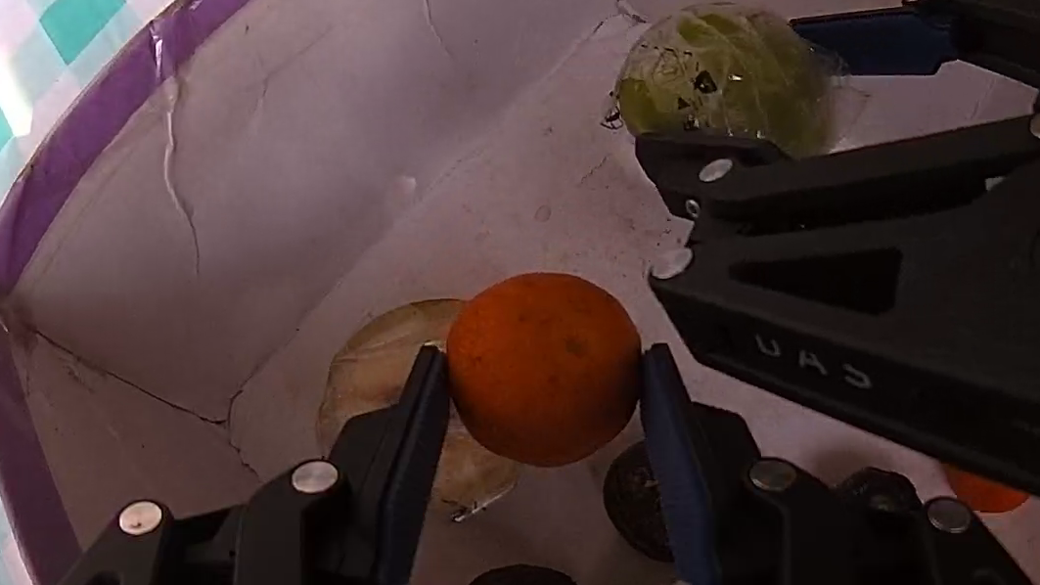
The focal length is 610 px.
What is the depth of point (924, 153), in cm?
7.4
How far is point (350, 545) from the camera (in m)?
0.068
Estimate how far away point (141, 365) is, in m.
0.143
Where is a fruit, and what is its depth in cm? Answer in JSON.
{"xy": [541, 350], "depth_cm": 11.0}
